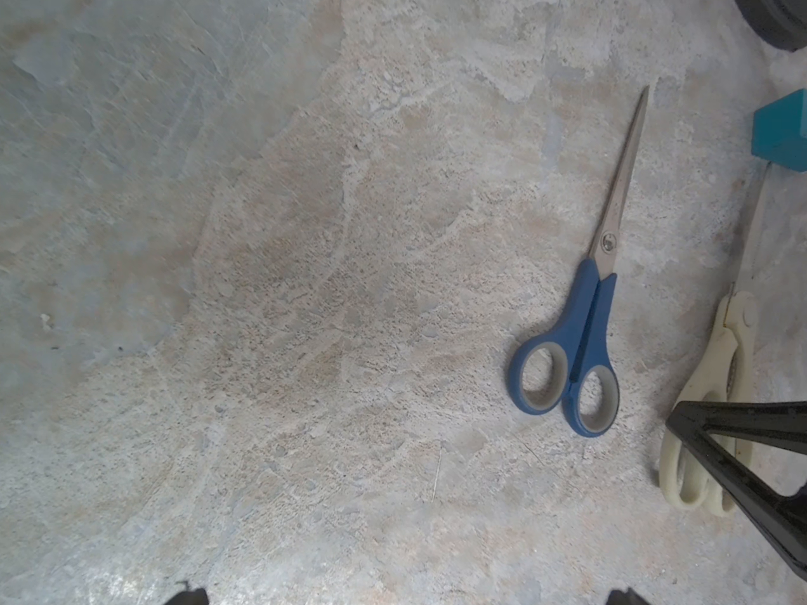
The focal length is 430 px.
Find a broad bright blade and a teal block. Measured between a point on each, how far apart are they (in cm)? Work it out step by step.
Broad bright blade: at (606, 243), depth ~ 21.3 cm
Teal block: at (800, 127), depth ~ 23.2 cm
Offset in the image plane ~ 13.2 cm
Depth offset = 23.2 - 21.3 = 1.9 cm
Total distance = sqrt(offset in the image plane**2 + depth offset**2) = sqrt(13.2**2 + 1.9**2) = 13.3 cm
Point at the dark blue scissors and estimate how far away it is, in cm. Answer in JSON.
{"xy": [572, 343], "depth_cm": 20.5}
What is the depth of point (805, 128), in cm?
23.3
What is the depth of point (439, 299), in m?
0.189
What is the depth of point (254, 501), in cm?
16.6
